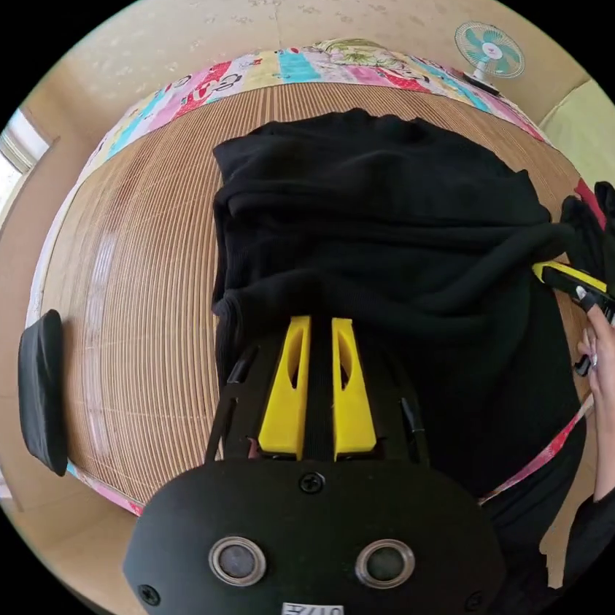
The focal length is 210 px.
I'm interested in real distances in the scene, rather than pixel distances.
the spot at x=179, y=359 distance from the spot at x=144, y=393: 76 millimeters
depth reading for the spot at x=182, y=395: 193 millimeters
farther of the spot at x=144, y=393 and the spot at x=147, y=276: the spot at x=147, y=276
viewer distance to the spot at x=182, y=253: 241 millimeters
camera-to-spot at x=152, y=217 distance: 273 millimeters
